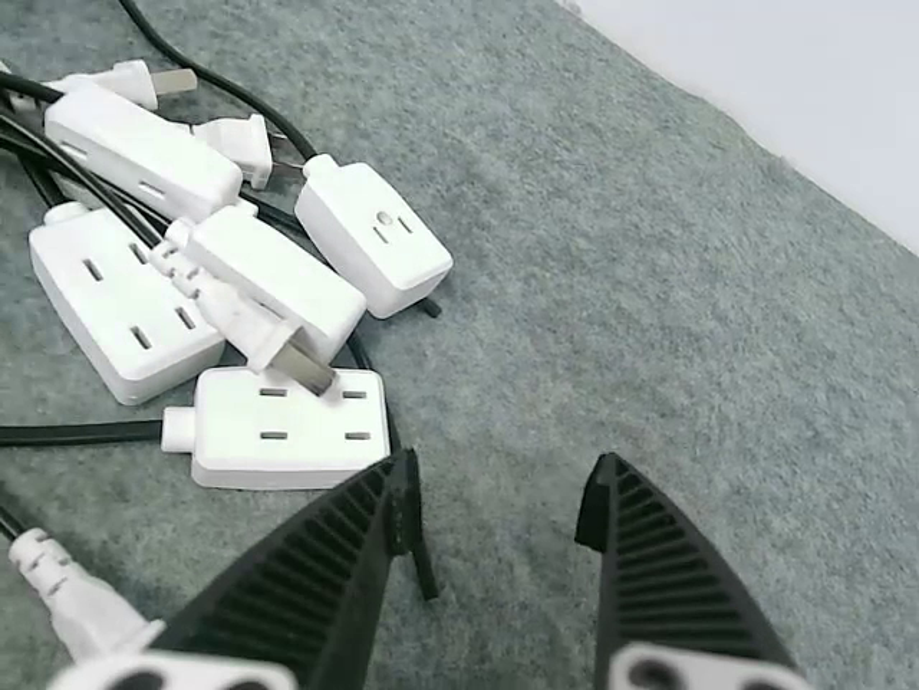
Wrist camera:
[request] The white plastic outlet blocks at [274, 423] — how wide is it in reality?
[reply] About 0.030 metres
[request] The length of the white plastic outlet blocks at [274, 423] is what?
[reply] About 0.055 metres
